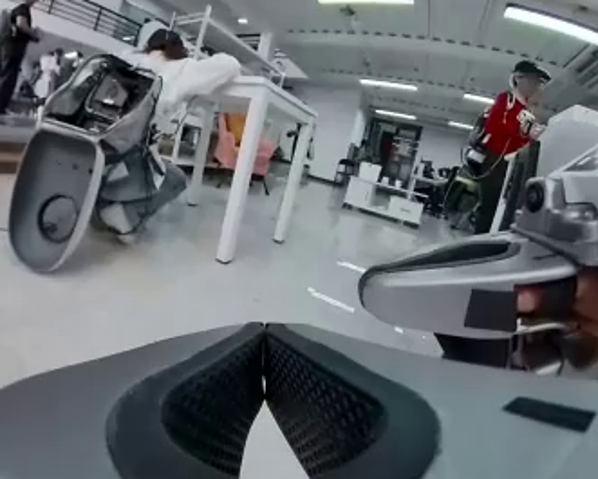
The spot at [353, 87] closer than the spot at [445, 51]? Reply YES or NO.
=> NO.
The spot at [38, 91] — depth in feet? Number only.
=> 10.2
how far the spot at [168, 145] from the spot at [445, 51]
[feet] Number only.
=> 14.9
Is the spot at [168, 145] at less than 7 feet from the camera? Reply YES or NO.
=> NO.
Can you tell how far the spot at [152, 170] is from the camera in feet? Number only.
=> 3.0
